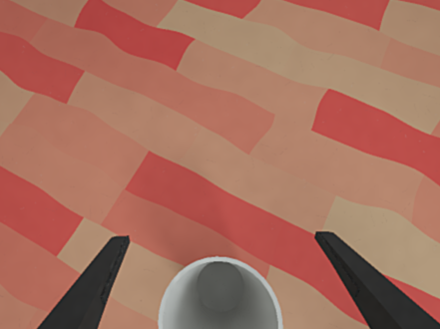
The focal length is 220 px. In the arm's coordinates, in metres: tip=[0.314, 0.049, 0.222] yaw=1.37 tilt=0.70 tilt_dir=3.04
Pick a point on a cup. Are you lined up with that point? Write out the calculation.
Cup: at (220, 325)
Going straight down, the gripper lands at: (222, 231)
Error right in the picture ~ -0.005 m
Error up in the picture ~ -0.092 m
Picture right, in the arm's axes = (cos(yaw), sin(yaw)) = (cos(1.37), sin(1.37)) = (0.199, 0.980)
Picture up, in the arm's axes = (-sin(yaw), cos(yaw)) = (-0.980, 0.199)
Move = error right * picture right + error up * picture up = -0.005 * (0.199, 0.980) + (-0.092) * (-0.980, 0.199) = (0.089, -0.023) m
New position = tip + move = (0.314, 0.049) + (0.089, -0.023) = (0.403, 0.026) m
Length of the move = sqrt(0.089**2 + (-0.023)**2) = 0.092 m
Lined up (within 0.02 m)? 0.092 >= 0.02, so no
